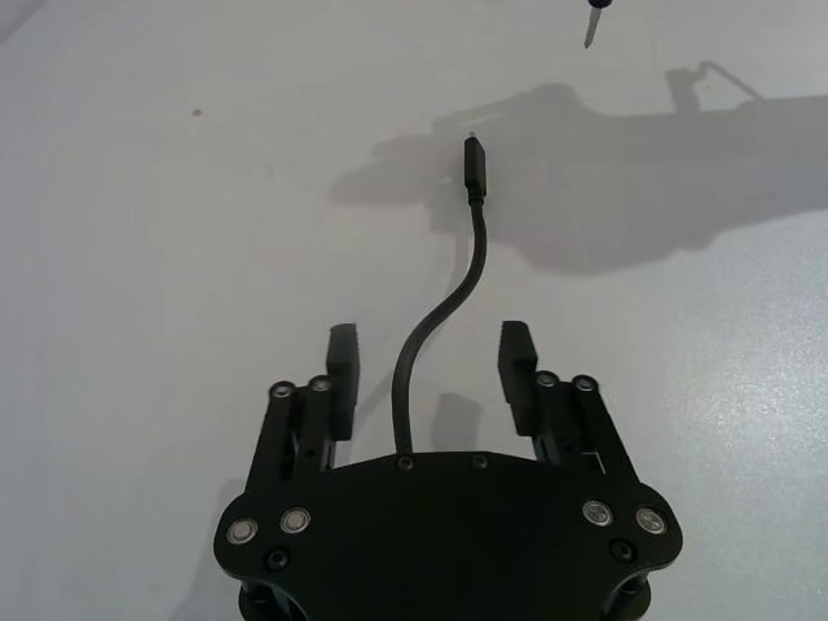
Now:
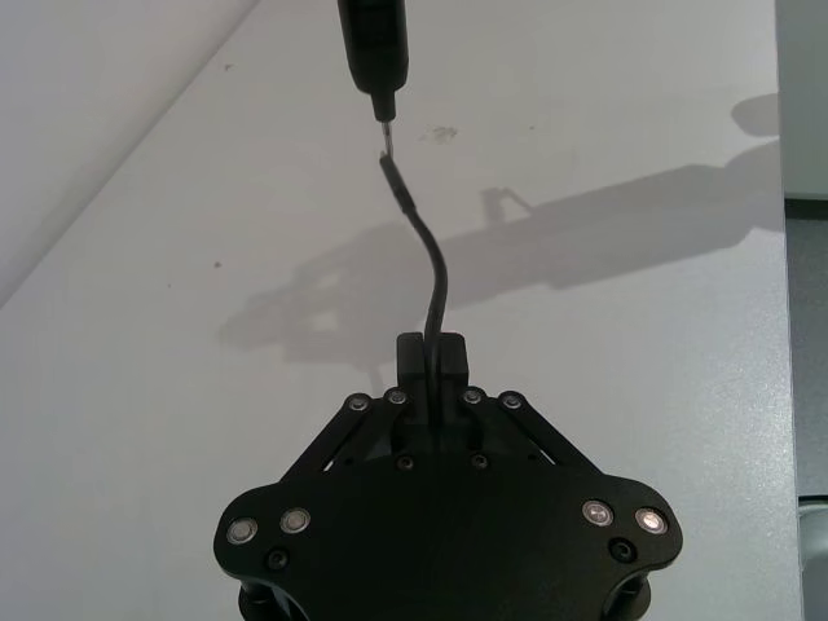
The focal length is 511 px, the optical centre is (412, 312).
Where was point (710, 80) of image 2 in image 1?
out of view
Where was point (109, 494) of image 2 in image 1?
[58, 363]
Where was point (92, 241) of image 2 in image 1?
[52, 59]
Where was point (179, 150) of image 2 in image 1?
out of view
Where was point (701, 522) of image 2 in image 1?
[755, 481]
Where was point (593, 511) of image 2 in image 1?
on the gripper
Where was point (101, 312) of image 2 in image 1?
[60, 148]
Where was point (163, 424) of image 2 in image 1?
[129, 291]
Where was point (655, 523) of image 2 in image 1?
on the gripper
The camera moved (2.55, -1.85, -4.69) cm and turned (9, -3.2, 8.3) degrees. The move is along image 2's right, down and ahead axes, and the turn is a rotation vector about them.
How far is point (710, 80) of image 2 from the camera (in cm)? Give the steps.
In image 1: out of view, so can't triangulate
Depth: about 37.6 cm
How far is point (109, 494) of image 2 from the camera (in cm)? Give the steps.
In image 1: (58, 363)
Lens distortion: small
Corrected for the turn = (58, 363) rotated by (-9, 3.2, -8.3) degrees = (104, 492)
Parallax in x = 104 - 109 = -5 px, too small to triangulate
Depth: about 28.8 cm
